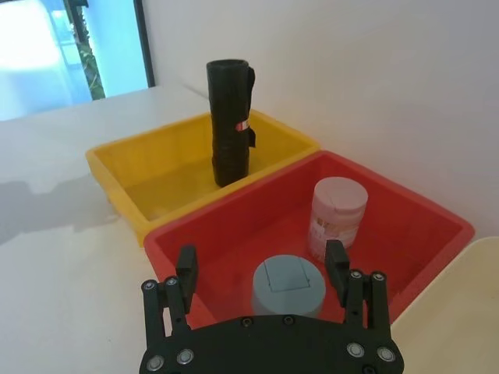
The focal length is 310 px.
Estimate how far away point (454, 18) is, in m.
0.273
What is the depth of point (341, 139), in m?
0.416
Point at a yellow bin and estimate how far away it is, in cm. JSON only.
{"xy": [139, 160], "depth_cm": 39.6}
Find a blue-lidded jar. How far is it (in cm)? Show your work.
Pixel: (288, 284)
Endpoints: (253, 283), (325, 286)
Apparent size = √((325 - 253)² + (286 - 283)²) = 72 px
True size ≈ 4.7 cm
Depth = focal length × true size / apparent size = 310 × 4.7 / 72 = 20.2 cm
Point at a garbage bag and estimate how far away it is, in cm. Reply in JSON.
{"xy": [230, 124], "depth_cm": 35.1}
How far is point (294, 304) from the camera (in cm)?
19.0
